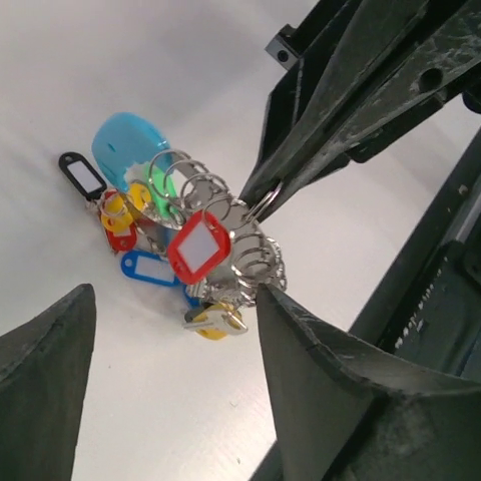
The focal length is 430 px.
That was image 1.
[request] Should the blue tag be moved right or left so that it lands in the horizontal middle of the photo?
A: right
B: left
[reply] A
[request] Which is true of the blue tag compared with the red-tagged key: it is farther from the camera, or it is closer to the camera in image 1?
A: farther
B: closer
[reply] A
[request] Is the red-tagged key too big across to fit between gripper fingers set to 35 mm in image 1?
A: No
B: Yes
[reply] A
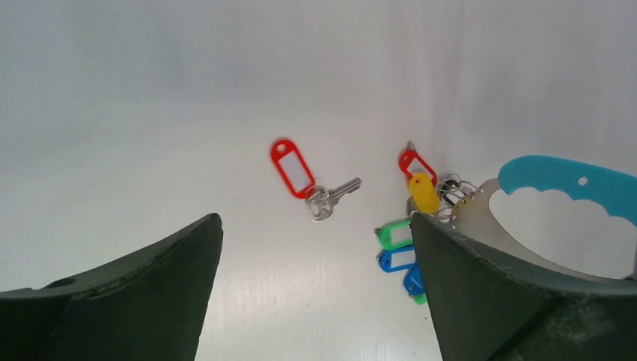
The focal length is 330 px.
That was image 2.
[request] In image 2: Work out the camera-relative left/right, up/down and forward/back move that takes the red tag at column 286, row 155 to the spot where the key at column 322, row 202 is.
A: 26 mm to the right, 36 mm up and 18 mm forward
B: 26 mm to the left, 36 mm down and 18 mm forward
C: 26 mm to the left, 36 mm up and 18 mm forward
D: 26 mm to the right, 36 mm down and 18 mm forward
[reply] D
